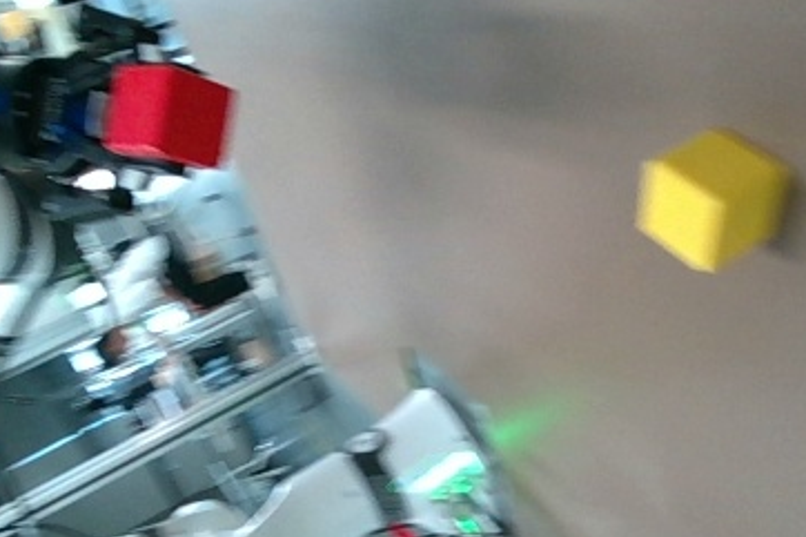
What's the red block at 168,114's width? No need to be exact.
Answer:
3in wide.
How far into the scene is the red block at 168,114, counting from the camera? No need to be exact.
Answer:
Roughly 19in.
